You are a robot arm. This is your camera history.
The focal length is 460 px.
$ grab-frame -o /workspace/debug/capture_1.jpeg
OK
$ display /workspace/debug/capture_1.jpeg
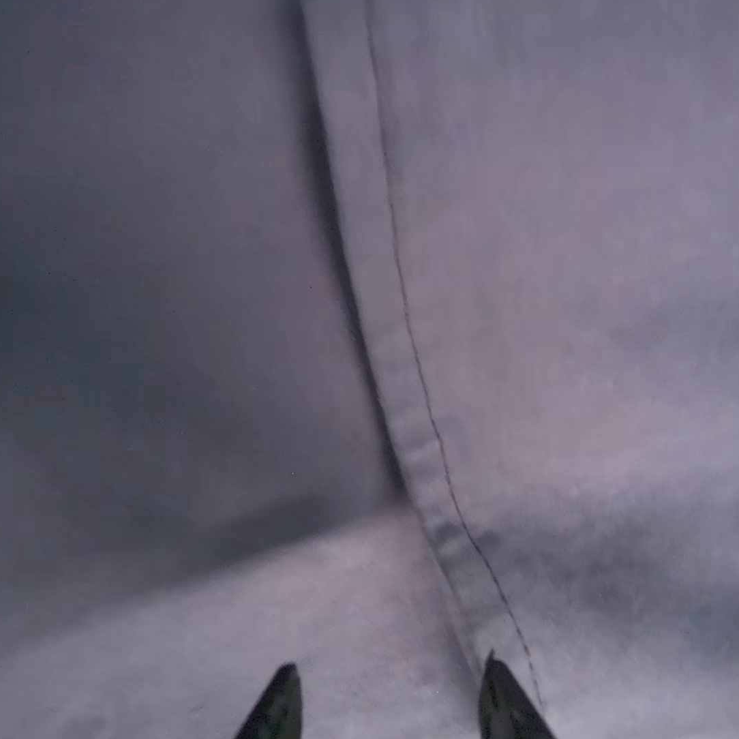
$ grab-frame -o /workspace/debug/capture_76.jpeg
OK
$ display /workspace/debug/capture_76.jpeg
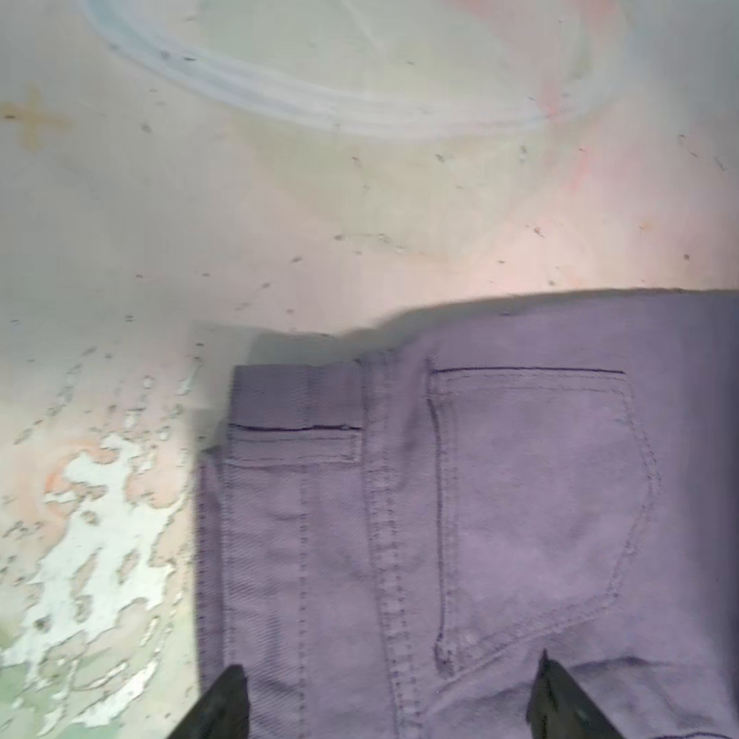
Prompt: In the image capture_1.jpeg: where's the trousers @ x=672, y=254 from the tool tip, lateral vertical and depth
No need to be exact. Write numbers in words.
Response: Seven centimetres to the right, then seven centimetres up, then six centimetres forward.

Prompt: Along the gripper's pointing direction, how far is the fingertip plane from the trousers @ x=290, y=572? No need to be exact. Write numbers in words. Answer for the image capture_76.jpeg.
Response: Seven centimetres.

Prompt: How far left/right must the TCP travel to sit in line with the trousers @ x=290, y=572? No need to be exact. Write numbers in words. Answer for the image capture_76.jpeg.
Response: Four centimetres to the left.

